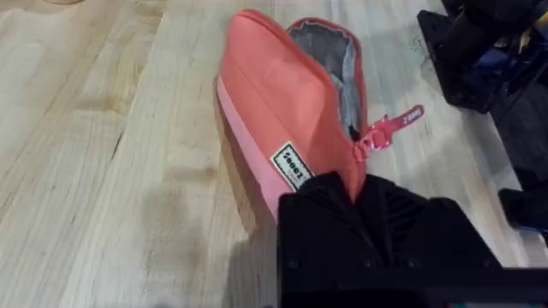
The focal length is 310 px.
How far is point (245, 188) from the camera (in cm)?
28.5
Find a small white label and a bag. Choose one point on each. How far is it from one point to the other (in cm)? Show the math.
Small white label: pixel (286, 159), depth ≈ 21.3 cm
Bag: pixel (292, 86), depth ≈ 21.2 cm
Offset across the image ≈ 5.0 cm
Depth offset = 21.3 − 21.2 = 0.1 cm
Straight-line distance = √(offset across the image² + depth offset²) = √(5.0² + 0.1²) = 5.0 cm
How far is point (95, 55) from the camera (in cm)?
32.1
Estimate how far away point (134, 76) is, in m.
0.32
